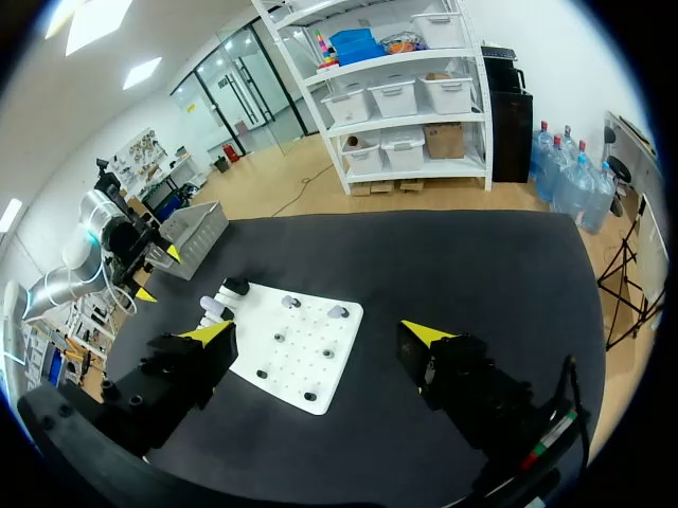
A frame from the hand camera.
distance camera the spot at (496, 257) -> Around 25.8 cm
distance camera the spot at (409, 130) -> Around 137.3 cm
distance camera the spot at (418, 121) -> Around 113.4 cm
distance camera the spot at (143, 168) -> Around 311.2 cm
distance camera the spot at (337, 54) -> Around 101.0 cm
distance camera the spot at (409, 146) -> Around 132.5 cm
